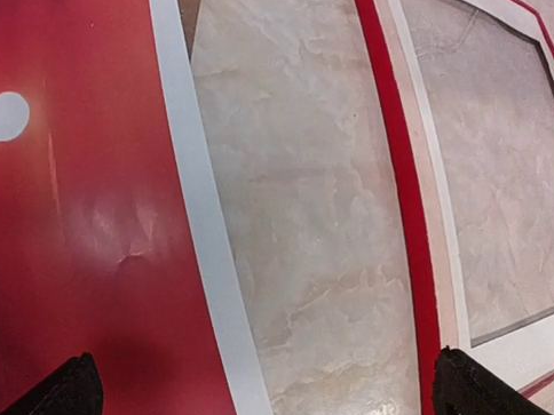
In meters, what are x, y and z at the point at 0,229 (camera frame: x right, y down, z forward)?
(-0.120, 0.011, 0.148)

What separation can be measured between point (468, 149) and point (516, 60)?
0.619 feet

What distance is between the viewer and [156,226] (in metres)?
0.18

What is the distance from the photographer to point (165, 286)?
0.17m

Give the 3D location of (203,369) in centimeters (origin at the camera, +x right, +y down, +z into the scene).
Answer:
(-3.2, 7.3, 16.9)

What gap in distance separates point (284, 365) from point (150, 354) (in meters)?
0.07

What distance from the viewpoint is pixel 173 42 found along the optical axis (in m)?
0.20

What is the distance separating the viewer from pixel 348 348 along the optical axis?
0.680 ft

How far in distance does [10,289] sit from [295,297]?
13.6 cm

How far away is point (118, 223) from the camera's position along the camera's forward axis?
0.559 ft

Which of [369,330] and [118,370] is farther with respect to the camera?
[369,330]

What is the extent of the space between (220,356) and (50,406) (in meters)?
0.11

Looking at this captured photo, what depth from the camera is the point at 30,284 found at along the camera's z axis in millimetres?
148

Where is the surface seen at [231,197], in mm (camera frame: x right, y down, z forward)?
(-23, -5, 201)

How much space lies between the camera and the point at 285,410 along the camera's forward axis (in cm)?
18.5

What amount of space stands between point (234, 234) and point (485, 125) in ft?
0.80

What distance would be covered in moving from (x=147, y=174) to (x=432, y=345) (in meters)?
0.18

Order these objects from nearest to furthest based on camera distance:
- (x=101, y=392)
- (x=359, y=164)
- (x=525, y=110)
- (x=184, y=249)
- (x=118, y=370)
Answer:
(x=101, y=392)
(x=118, y=370)
(x=184, y=249)
(x=359, y=164)
(x=525, y=110)

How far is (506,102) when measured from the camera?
337 millimetres

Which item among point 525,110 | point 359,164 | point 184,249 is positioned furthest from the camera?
point 525,110

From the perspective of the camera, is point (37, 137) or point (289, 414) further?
point (289, 414)

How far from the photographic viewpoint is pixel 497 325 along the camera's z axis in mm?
259
